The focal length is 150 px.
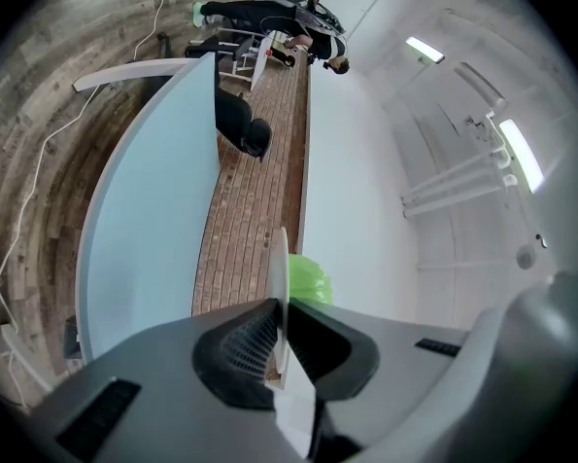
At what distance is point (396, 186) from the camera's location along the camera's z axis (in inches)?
61.47

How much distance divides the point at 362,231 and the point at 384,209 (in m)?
0.454

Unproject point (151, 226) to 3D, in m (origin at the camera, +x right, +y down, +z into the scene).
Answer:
(-0.355, -0.012, 0.289)

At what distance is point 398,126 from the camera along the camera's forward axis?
1.859m

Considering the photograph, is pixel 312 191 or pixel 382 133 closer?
pixel 312 191

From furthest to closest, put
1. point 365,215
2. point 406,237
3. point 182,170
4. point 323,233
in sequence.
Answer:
point 406,237
point 365,215
point 323,233
point 182,170

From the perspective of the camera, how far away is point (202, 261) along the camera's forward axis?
0.834 m

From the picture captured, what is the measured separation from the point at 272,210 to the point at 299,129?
0.969 m

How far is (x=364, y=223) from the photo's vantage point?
1.208 meters

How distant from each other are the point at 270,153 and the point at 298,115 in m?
0.726

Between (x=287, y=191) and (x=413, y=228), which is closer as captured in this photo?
(x=287, y=191)

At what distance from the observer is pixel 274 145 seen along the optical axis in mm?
1191

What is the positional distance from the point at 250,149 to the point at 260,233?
22.08 inches

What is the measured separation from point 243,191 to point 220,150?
40.8 cm

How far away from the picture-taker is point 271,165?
114.1 centimetres

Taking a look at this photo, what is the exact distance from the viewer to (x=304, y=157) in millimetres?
1229

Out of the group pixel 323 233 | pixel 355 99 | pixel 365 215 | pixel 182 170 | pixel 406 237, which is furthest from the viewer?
pixel 355 99

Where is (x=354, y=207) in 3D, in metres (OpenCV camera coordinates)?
(0.558, -0.202, 1.192)

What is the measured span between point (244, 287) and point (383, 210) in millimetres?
1446

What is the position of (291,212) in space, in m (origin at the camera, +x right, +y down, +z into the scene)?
(0.023, -0.148, 1.127)

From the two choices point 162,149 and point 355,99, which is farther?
point 355,99

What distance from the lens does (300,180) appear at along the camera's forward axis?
3.978 ft

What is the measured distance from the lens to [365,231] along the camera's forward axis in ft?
3.922
